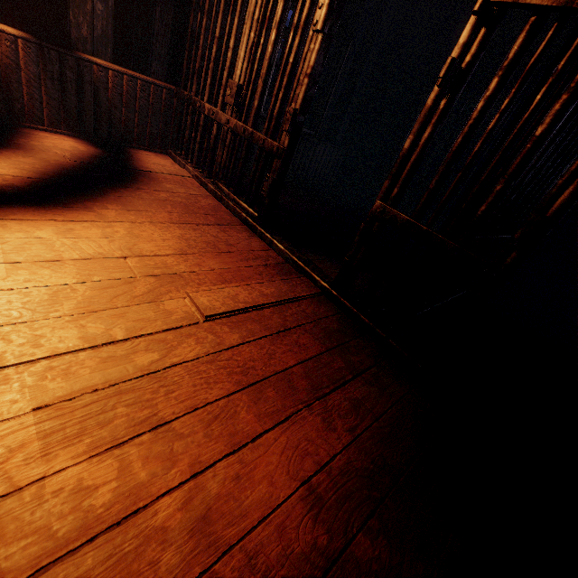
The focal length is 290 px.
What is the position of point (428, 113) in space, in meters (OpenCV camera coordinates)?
(0.85, -1.07, 1.75)

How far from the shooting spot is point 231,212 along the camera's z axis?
3.26 meters

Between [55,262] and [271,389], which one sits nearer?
[271,389]

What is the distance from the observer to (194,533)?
92 cm

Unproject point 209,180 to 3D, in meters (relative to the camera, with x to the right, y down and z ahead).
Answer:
(-1.00, -1.38, 3.67)

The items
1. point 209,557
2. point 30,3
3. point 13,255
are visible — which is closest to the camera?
point 209,557

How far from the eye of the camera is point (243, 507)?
102cm

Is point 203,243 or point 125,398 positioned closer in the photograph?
point 125,398

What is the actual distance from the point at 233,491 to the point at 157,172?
350cm

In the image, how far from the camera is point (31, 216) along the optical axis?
194 centimetres

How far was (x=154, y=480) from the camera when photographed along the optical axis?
997 mm

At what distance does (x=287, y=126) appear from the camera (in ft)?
8.21

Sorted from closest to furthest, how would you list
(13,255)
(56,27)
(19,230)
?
(13,255), (19,230), (56,27)

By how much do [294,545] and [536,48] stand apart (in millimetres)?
6499

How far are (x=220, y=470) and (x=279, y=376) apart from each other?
1.84 feet

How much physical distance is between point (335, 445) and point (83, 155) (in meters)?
3.66

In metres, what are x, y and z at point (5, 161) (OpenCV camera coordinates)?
(-2.37, -1.07, 2.42)

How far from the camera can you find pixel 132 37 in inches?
130

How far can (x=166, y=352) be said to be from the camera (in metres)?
1.44

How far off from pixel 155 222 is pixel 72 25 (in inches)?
96.5

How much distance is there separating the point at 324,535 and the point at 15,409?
1.19m

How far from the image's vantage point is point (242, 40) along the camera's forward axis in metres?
2.89
